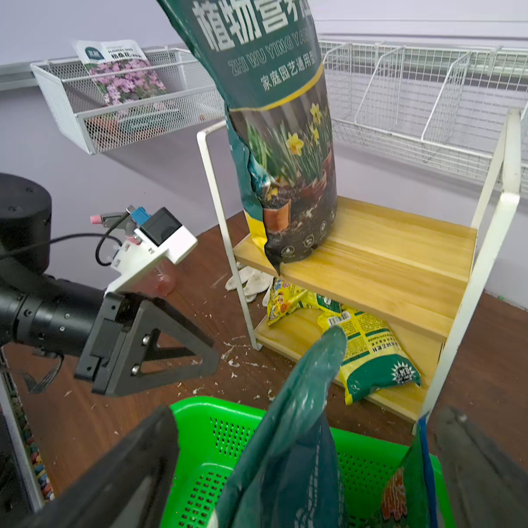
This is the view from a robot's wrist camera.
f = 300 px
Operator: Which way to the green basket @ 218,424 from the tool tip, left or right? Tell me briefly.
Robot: To reach the green basket @ 218,424, the hand has to go left.
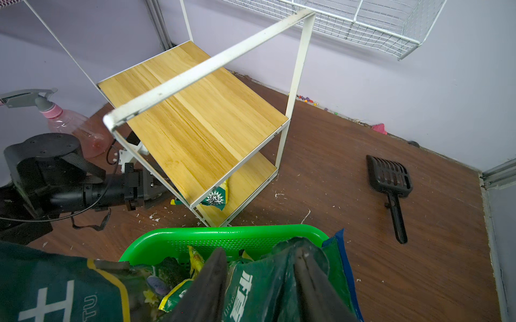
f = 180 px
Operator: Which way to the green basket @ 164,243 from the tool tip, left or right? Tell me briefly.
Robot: To reach the green basket @ 164,243, the hand has to go left.
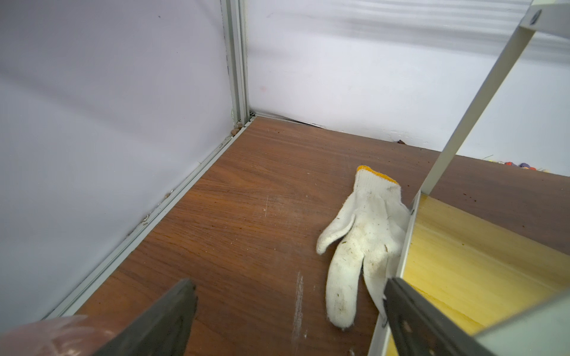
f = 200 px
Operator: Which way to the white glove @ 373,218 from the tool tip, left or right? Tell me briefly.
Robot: To reach the white glove @ 373,218, the hand has to go right.
